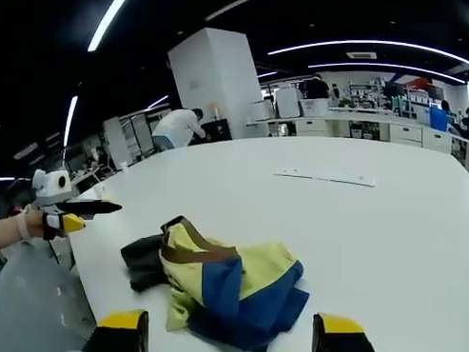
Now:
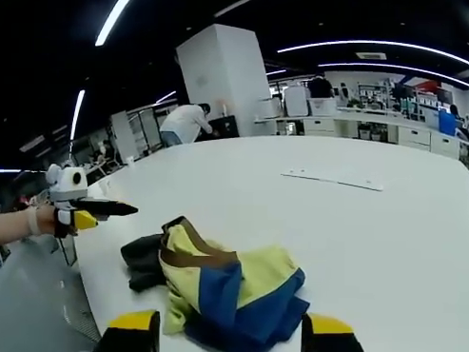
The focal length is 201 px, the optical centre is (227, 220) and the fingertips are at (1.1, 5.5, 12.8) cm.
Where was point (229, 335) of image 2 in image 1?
[233, 325]
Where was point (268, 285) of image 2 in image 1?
[268, 278]
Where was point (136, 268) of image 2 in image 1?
[136, 268]
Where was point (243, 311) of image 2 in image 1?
[245, 302]
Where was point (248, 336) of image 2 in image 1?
[252, 325]
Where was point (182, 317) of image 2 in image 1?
[185, 312]
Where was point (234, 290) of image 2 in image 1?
[235, 283]
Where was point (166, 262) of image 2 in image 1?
[167, 259]
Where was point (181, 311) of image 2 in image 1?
[184, 306]
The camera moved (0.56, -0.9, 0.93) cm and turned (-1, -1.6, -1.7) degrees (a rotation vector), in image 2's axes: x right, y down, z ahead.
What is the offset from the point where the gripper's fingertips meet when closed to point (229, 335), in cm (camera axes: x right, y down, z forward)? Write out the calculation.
In image 1: (233, 325)
Lens distortion: too large to triangulate
Estimated depth: about 16.2 cm
Right of the camera: about 0.2 cm
Down from the camera: about 10.4 cm
Offset = (right, down, depth) - fingertips = (0.2, 10.4, 16.2) - (1.1, 5.5, 12.8) = (-0.9, 4.9, 3.4) cm
Would closing now pinch that exact spot? no
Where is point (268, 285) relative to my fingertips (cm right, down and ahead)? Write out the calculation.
In image 1: (268, 278)
Lens distortion: small
Without the rotation = (268, 278) rotated by (1, 1.6, 1.7) degrees = (272, 276)
Disparity in y = 276 - 285 = -9 px, too small to triangulate
Estimated depth: about 22.0 cm
Right of the camera: about 4.8 cm
Down from the camera: about 7.5 cm
Offset = (right, down, depth) - fingertips = (4.8, 7.5, 22.0) - (1.1, 5.5, 12.8) = (3.7, 2.0, 9.2) cm
Would closing now pinch that exact spot? no
